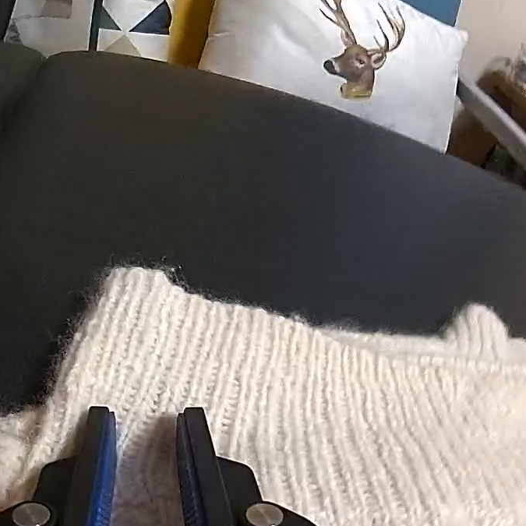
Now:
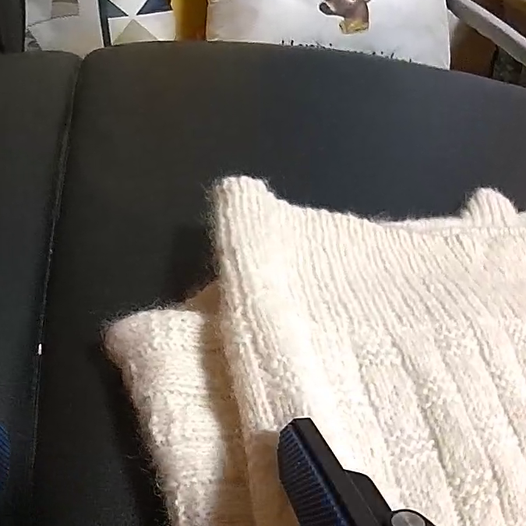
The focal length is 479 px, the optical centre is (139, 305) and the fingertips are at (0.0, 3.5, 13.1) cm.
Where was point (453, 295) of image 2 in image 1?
[413, 464]
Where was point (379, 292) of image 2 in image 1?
[298, 455]
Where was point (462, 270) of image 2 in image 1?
[434, 421]
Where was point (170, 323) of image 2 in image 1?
out of view
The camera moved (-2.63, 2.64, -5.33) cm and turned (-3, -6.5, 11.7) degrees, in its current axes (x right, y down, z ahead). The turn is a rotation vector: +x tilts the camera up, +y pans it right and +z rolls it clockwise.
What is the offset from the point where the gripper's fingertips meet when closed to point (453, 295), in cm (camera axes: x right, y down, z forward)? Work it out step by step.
Same point in image 1: (413, 464)
Lens distortion: too large to triangulate
Depth ≈ 16.4 cm
Right of the camera ≈ 12.7 cm
Down from the camera ≈ -0.4 cm
From the fingertips = (right, down, depth) − fingertips = (12.7, -0.4, 16.4) − (0.0, 3.5, 13.1) = (12.7, -3.9, 3.3) cm
Would the fingertips close on that exact spot? no
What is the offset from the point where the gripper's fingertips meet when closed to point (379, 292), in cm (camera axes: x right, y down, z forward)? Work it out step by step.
Same point in image 1: (298, 455)
Lens distortion: too large to triangulate
Depth ≈ 16.8 cm
Right of the camera ≈ 9.2 cm
Down from the camera ≈ -0.5 cm
From the fingertips = (right, down, depth) − fingertips = (9.2, -0.5, 16.8) − (0.0, 3.5, 13.1) = (9.2, -4.0, 3.7) cm
Would the fingertips close on that exact spot? no
